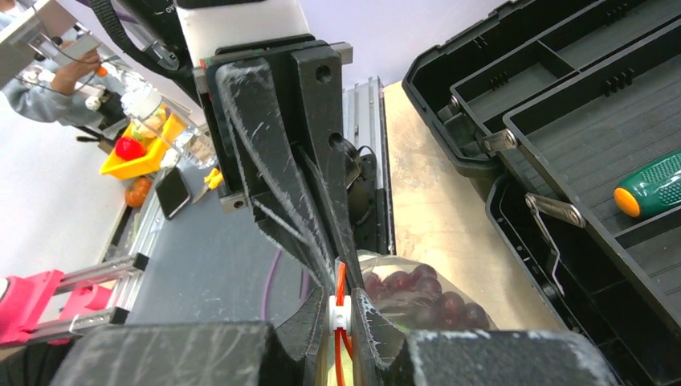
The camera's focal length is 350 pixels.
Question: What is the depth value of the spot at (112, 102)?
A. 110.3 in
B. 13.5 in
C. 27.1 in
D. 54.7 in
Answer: D

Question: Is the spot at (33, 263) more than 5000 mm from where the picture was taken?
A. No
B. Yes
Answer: A

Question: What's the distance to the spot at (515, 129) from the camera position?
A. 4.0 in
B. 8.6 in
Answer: B

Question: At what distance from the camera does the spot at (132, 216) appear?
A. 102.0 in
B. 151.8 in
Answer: A

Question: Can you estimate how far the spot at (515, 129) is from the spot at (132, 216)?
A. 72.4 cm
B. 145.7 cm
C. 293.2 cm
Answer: C

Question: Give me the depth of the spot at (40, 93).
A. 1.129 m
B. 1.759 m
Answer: A

